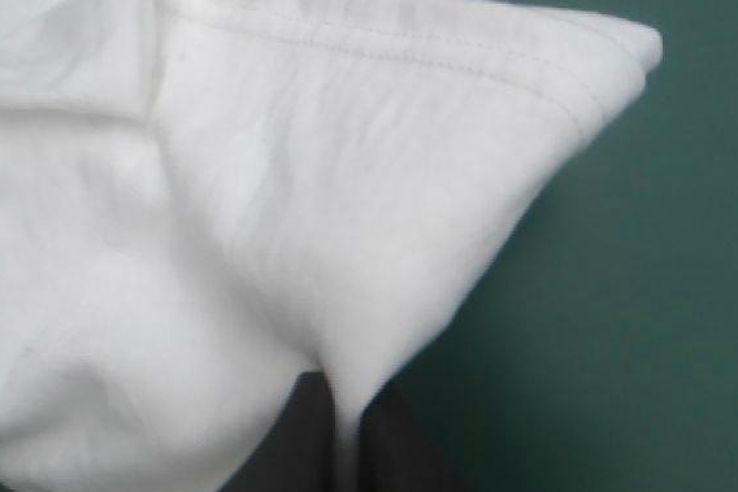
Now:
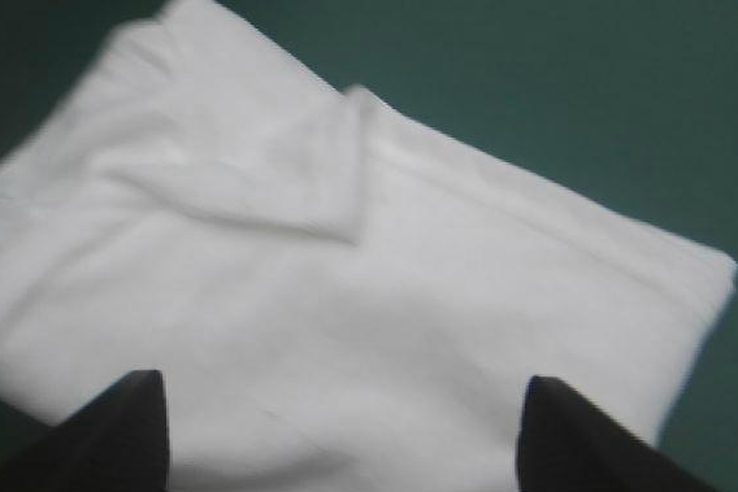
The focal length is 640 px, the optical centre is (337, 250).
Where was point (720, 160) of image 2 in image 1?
out of view
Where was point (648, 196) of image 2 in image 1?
out of view
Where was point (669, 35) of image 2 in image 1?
out of view
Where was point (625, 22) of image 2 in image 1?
out of view
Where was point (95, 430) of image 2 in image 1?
on the gripper
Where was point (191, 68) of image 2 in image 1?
out of view
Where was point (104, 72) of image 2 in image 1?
out of view
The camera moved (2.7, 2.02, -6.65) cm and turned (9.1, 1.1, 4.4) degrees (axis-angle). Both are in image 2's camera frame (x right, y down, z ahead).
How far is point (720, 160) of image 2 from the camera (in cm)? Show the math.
Same point in image 1: out of view, so can't triangulate
Estimated depth ≈ 26.2 cm
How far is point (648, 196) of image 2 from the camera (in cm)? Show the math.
Same point in image 1: out of view, so can't triangulate
Estimated depth ≈ 26.2 cm
